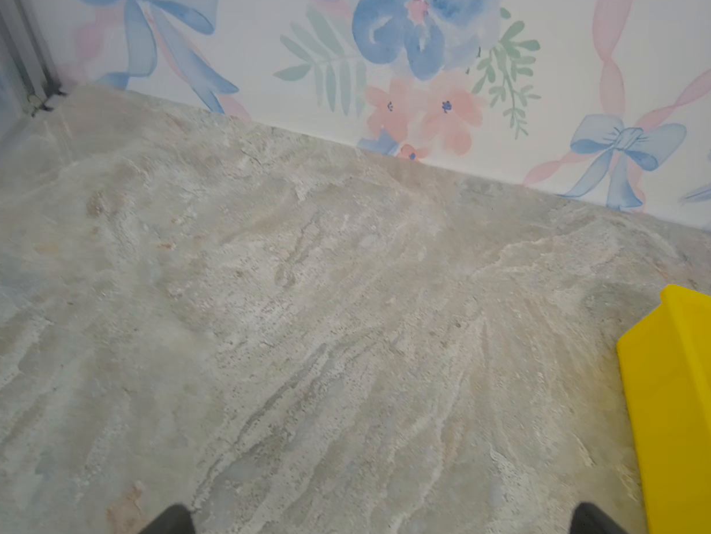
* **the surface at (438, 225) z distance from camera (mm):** 428
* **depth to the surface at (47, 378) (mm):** 262
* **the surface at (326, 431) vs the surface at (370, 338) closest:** surface at (326, 431)
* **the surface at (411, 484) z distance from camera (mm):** 254
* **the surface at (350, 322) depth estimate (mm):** 328
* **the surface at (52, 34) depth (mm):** 447
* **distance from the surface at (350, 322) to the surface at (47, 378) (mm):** 207
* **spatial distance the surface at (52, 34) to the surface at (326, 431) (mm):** 477
